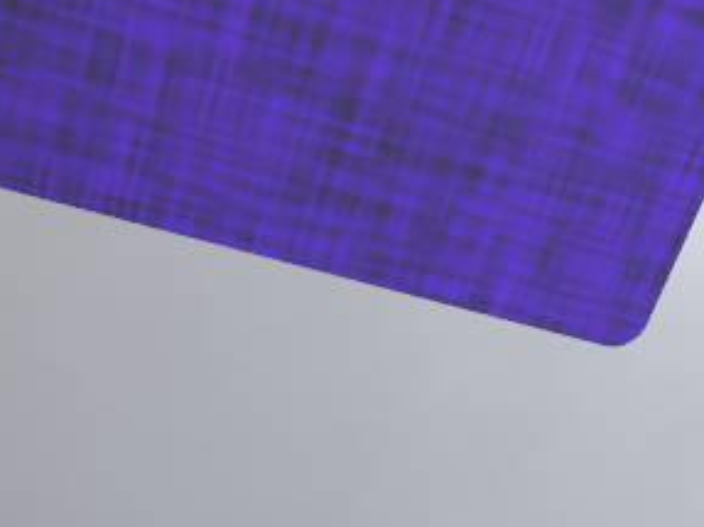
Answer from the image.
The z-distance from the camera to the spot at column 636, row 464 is 43.9 centimetres.
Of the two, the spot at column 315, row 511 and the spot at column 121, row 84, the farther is the spot at column 315, row 511.
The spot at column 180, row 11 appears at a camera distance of 35.9 centimetres.
